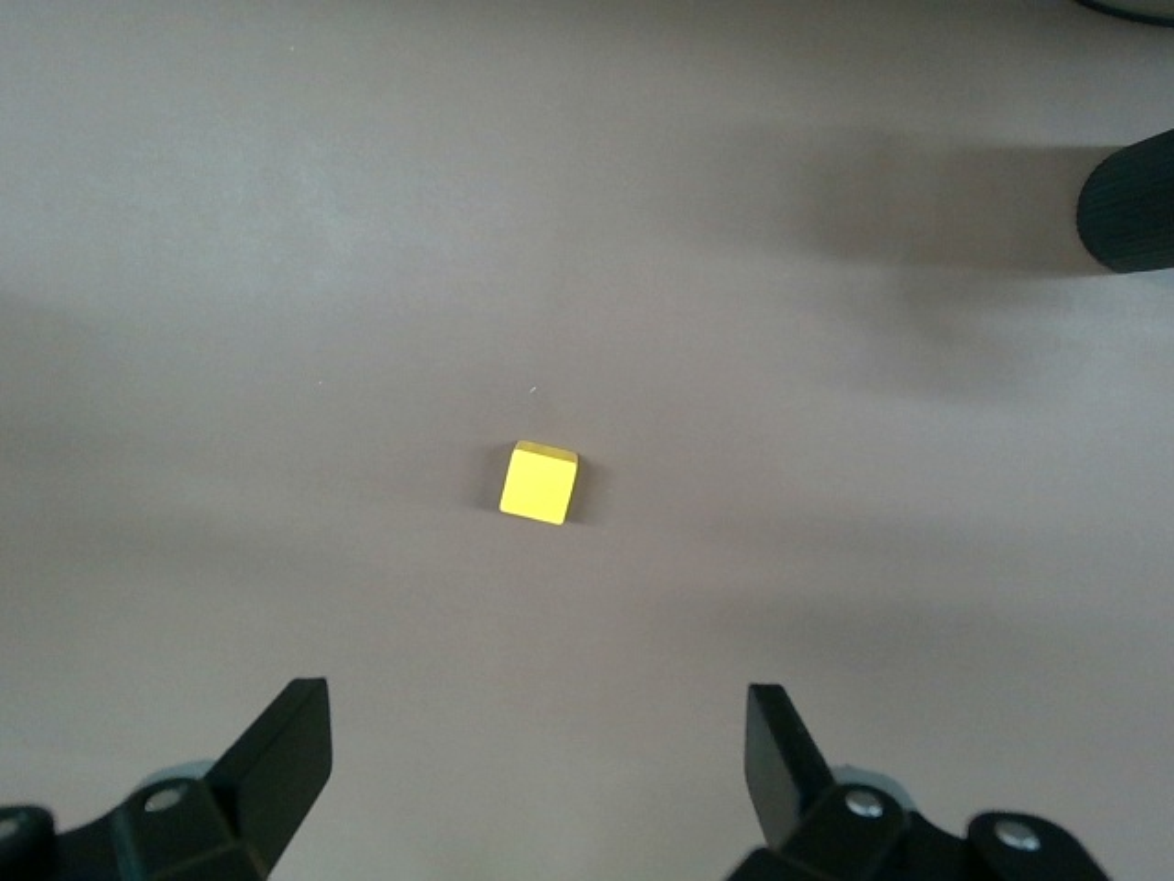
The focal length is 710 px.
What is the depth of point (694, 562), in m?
0.60
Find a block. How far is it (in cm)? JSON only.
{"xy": [540, 481], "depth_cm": 53.5}
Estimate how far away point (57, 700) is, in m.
0.62
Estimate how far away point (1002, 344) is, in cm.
56.8
